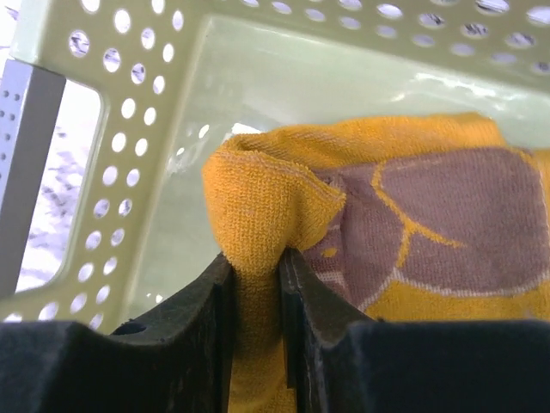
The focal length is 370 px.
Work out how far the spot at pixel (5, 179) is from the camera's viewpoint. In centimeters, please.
From the lens, the spot at pixel (5, 179) is about 11.6 cm away.
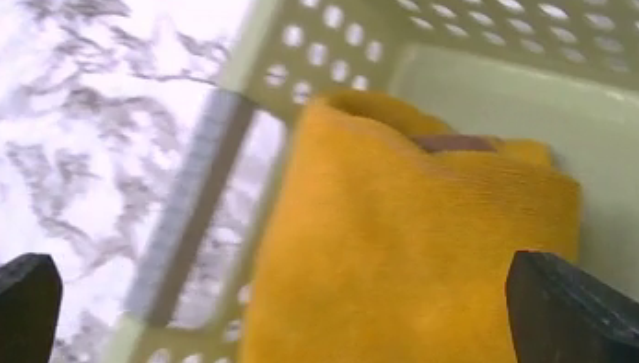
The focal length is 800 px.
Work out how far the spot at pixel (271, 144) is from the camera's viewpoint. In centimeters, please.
From the lens, the spot at pixel (271, 144) is about 28.7 cm away.
